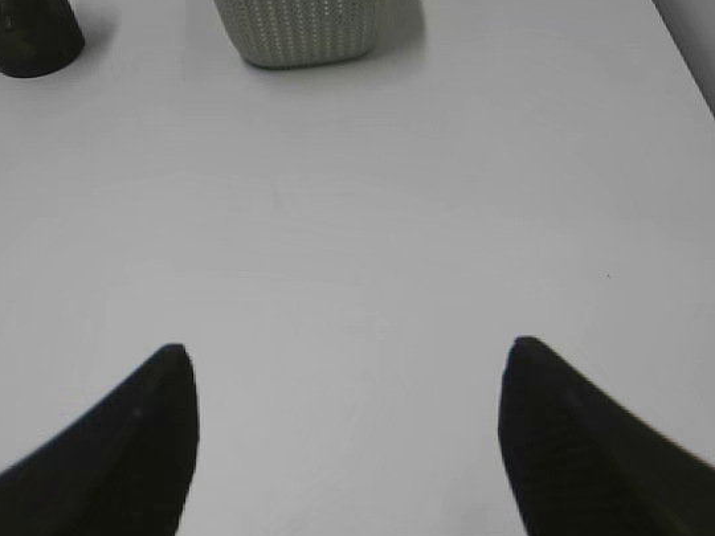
Straight-line distance, the basket seen at x=303, y=23 to the spot at x=126, y=326: 262 mm.
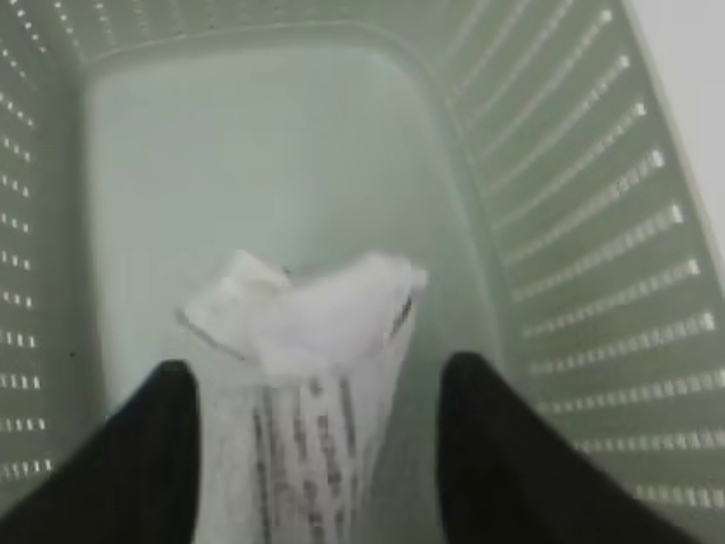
Straight-line distance, the spot at x=524, y=388 to the spot at x=724, y=110: 107 mm.
